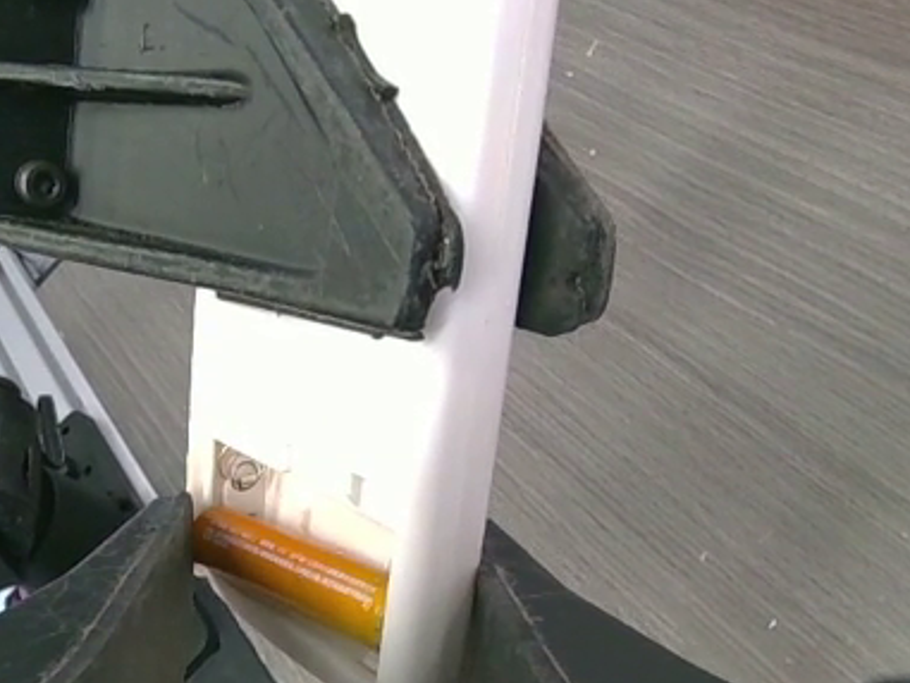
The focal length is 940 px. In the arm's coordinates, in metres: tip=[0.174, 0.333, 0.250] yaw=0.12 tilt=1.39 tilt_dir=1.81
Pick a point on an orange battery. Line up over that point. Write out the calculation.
Orange battery: pixel (323, 583)
Spot straight below the gripper: (323, 527)
Error right in the image ≈ 0.014 m
Error up in the image ≈ -0.017 m
Image right, in the arm's axes = (cos(yaw), sin(yaw)) = (cos(0.12), sin(0.12)) = (0.993, 0.120)
Image up, in the arm's axes = (-sin(yaw), cos(yaw)) = (-0.120, 0.993)
Move = error right × image right + error up × image up = 0.014 × (0.993, 0.120) + (-0.017) × (-0.120, 0.993) = (0.016, -0.015) m
Target = tip + move = (0.174, 0.333) + (0.016, -0.015) = (0.190, 0.318) m
Length of the move = √(0.016² + (-0.015)²) = 0.022 m
Lined up to begin with (within 0.02 m)? 0.022 ≥ 0.02, so no
